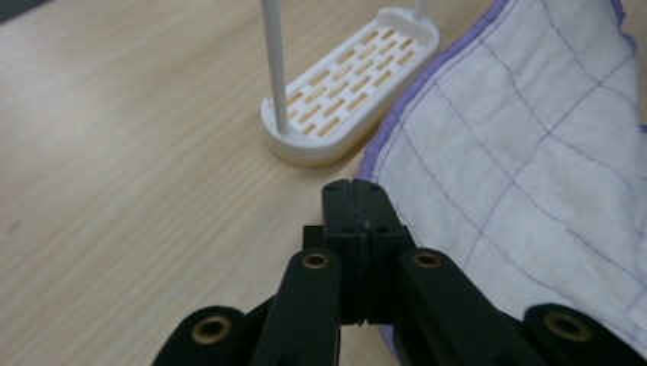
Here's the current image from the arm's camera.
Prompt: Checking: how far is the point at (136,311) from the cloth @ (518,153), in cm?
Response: 25.5 cm

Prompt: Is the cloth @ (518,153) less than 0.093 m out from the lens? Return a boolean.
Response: false

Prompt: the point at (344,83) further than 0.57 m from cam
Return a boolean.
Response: false

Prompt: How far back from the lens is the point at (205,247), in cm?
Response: 19.9 cm

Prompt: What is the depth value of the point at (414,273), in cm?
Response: 6.9 cm

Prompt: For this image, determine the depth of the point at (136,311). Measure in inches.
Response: 7.1 in

